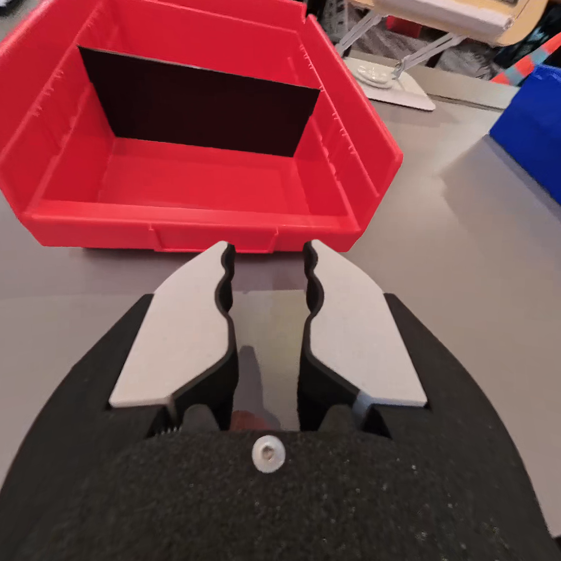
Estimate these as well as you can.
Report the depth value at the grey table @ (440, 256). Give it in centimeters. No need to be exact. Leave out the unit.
28
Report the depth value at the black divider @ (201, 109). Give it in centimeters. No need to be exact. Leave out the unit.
24
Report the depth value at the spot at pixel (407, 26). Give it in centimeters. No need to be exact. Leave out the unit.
336
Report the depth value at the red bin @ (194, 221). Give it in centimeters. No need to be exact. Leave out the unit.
16
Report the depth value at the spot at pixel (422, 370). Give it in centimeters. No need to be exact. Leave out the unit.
7
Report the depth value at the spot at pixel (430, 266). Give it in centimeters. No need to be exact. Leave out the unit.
27
